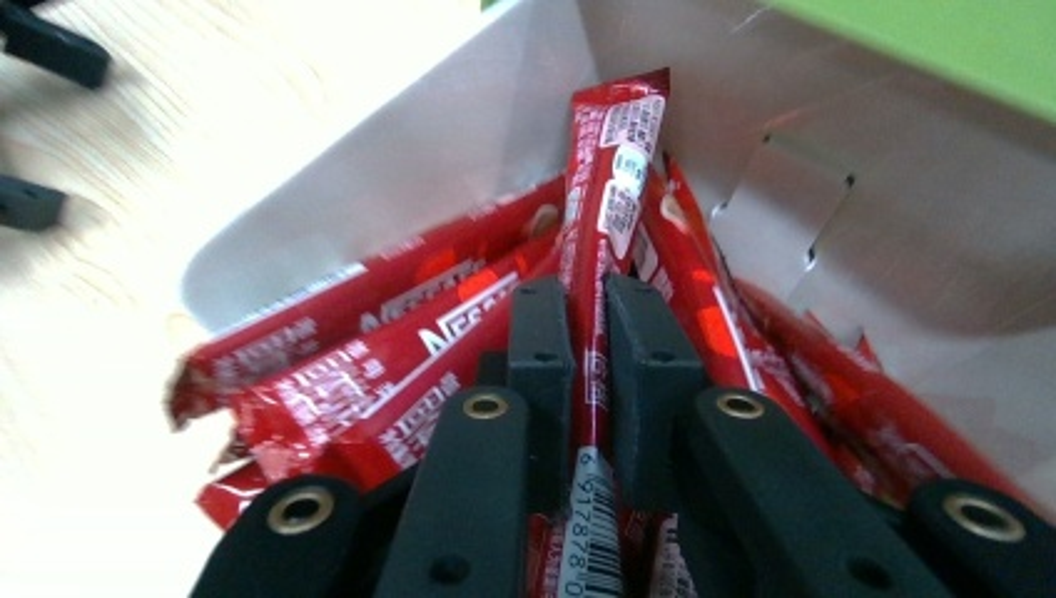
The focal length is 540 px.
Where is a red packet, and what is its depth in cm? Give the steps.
Pixel: (402, 277)
Edges: (351, 266), (380, 324)
Size in pixels = √((380 - 351)² + (324 - 266)²) = 65 px
True size ≈ 1.4 cm
Distance = focal length · true size / size in pixels = 540 · 1.4 / 65 = 11.6 cm
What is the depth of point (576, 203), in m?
0.112
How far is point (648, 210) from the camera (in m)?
0.124
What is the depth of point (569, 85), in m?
0.149
